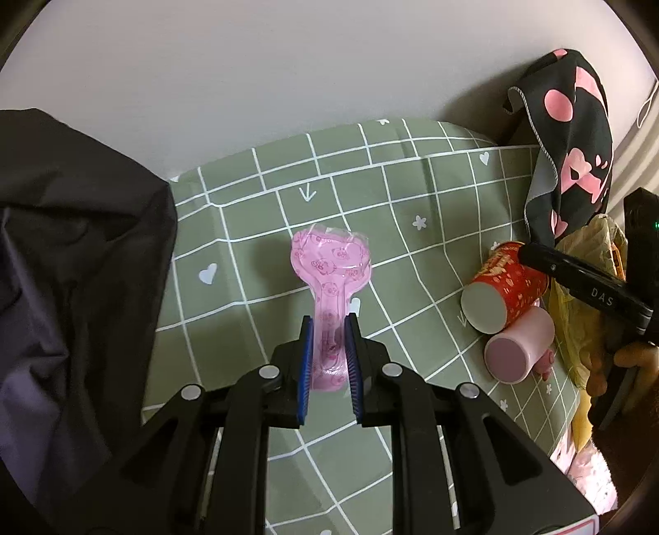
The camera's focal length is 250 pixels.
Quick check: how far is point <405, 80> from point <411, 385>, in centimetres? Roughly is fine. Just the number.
23
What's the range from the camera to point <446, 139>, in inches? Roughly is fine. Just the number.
8
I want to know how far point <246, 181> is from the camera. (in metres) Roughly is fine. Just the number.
0.19
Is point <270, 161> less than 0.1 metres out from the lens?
no
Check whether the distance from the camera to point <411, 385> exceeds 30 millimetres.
yes
